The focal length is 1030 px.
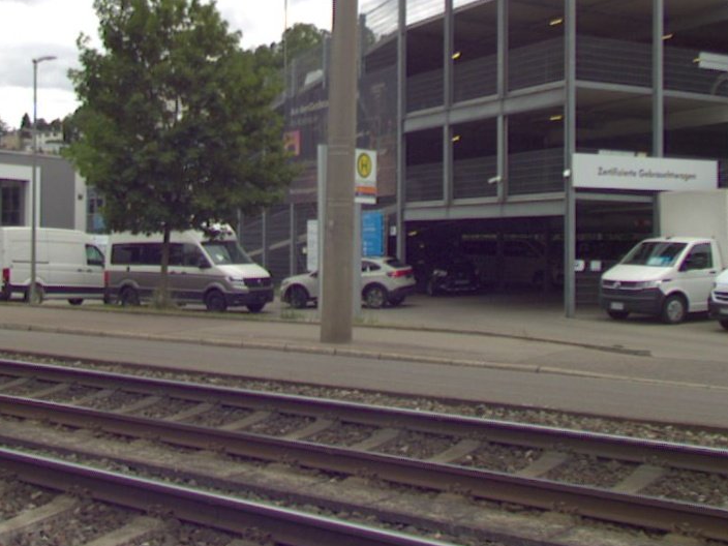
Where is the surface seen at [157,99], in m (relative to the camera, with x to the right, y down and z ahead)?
(-4.88, -3.97, 23.76)

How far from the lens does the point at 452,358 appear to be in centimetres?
1556

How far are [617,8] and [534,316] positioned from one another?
9.12 meters

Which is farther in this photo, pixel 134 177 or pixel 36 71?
pixel 36 71

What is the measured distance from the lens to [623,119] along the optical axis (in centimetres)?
3249

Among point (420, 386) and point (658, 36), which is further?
point (658, 36)

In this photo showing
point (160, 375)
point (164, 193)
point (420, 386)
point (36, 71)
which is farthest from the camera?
point (36, 71)

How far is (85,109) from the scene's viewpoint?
80.6 feet

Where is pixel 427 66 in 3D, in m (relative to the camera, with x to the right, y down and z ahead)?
(2.15, -7.01, 36.45)

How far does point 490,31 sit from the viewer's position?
32961mm

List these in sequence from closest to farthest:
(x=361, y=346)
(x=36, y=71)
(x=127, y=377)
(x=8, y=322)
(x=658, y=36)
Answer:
(x=127, y=377) → (x=361, y=346) → (x=8, y=322) → (x=36, y=71) → (x=658, y=36)

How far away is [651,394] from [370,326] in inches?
329

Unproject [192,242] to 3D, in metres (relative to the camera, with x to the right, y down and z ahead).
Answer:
(-5.14, -0.87, 30.39)

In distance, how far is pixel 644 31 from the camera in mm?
32277

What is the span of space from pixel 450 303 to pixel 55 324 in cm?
1540

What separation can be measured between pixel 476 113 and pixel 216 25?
29.9ft

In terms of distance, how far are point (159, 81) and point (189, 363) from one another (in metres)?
11.2

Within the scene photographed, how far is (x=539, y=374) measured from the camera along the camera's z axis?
14.5 metres

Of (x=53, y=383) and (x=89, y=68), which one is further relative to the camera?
(x=89, y=68)

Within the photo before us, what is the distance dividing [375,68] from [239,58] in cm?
1435

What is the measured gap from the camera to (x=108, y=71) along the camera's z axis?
923 inches

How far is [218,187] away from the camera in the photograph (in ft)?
79.5

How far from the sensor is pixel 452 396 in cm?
1052
